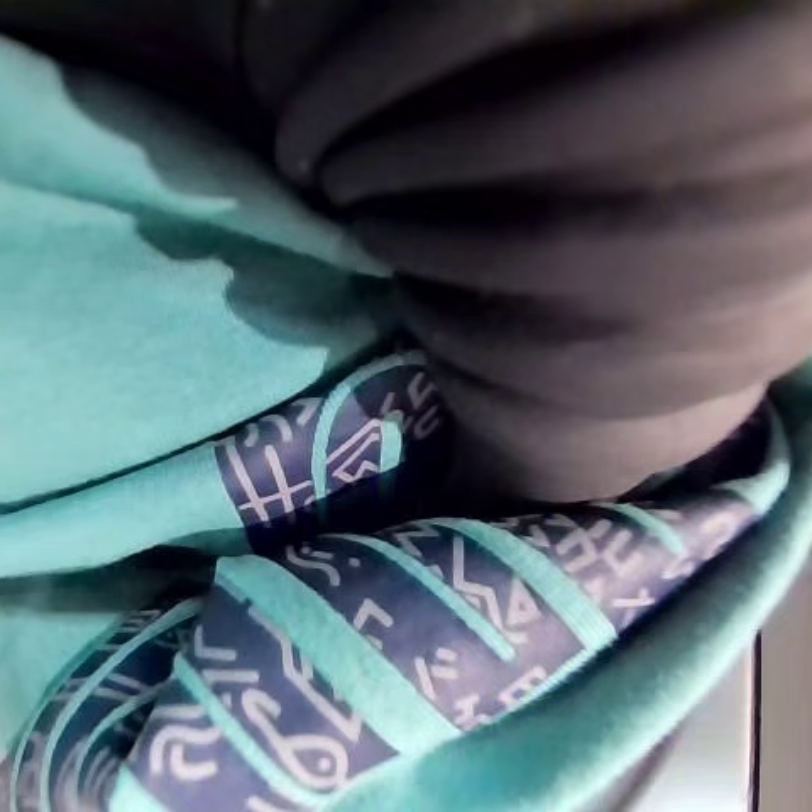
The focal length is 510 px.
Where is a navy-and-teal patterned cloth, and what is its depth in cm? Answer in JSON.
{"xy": [335, 652], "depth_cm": 6.9}
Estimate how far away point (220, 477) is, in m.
0.080
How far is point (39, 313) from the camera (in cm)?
7.6
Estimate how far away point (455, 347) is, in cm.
6.4
